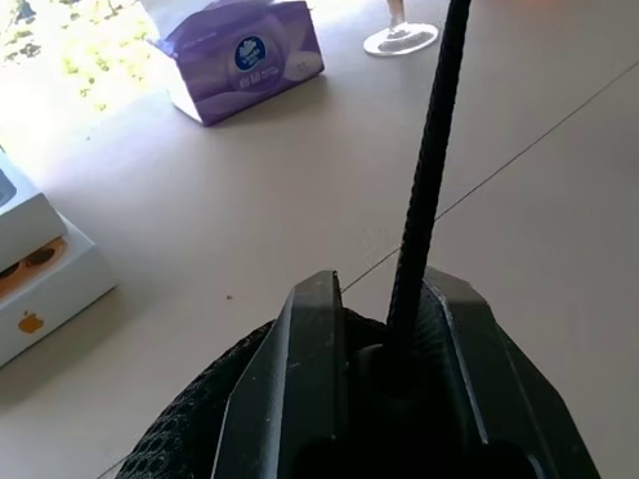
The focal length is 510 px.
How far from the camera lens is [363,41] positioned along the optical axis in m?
0.47

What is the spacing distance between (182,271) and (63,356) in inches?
2.75

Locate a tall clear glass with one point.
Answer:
(394, 18)

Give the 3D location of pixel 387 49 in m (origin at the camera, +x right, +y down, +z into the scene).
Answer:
(0.058, -0.162, 0.434)

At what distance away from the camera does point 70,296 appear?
9.93 inches

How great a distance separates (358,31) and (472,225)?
0.32 m

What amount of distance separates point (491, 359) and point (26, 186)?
257 mm

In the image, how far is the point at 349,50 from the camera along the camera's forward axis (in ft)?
1.51

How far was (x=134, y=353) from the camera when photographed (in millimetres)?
231

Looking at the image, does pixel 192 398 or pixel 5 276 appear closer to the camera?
pixel 192 398

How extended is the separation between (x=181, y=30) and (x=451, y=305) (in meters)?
0.37

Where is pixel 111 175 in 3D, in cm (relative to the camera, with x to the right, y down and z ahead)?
(-15.5, -4.8, 38.0)

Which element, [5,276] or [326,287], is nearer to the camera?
[326,287]

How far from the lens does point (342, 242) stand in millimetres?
255

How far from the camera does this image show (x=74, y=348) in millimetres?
241

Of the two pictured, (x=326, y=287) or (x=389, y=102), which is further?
(x=389, y=102)

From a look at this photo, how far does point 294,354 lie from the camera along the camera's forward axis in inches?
2.72

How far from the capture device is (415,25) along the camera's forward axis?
46.1cm
